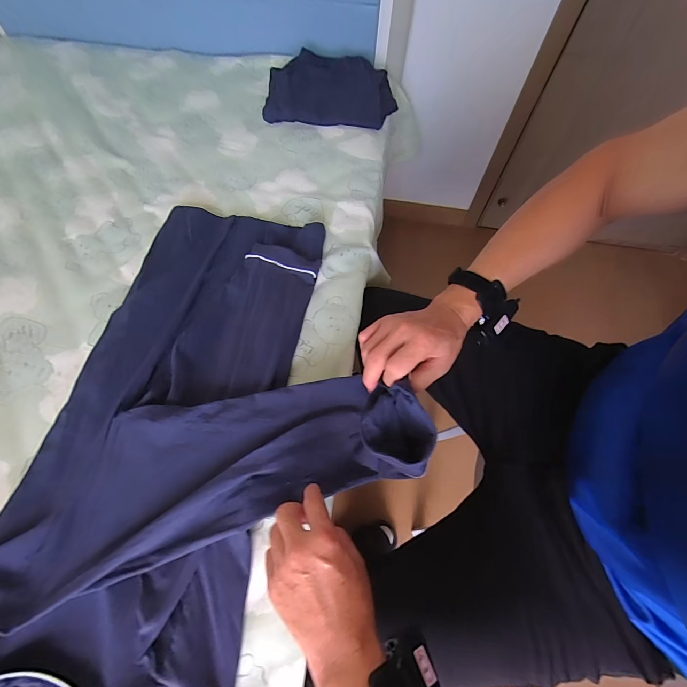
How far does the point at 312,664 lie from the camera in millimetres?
281

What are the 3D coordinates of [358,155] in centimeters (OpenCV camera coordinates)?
(3.5, -42.9, 76.1)

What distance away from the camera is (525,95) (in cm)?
108.0

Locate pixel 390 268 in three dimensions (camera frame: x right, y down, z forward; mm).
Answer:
(230, -362, 1620)

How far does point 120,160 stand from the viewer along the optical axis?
73.9 centimetres

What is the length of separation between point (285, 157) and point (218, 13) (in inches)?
27.22

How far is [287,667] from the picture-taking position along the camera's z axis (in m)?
0.36

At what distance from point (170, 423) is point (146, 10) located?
4.394 feet

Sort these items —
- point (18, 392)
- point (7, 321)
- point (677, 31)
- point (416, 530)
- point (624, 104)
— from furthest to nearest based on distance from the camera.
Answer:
point (624, 104), point (677, 31), point (416, 530), point (7, 321), point (18, 392)

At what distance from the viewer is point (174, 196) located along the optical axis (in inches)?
27.55

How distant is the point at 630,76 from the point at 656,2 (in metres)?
0.21

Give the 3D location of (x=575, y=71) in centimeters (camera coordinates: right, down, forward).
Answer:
(72.5, -84.9, 104.3)

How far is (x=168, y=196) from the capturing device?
69.4cm

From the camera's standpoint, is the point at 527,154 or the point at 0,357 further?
the point at 527,154

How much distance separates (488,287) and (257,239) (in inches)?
16.12

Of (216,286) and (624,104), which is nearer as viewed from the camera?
(216,286)

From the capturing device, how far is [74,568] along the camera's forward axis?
1.194 feet

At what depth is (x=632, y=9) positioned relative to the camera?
919mm

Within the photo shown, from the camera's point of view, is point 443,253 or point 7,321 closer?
point 7,321

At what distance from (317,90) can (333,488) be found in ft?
2.95

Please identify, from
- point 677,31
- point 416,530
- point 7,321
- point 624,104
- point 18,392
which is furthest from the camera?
point 624,104

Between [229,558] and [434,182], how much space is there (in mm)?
1396

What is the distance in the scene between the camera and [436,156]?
47.86 inches
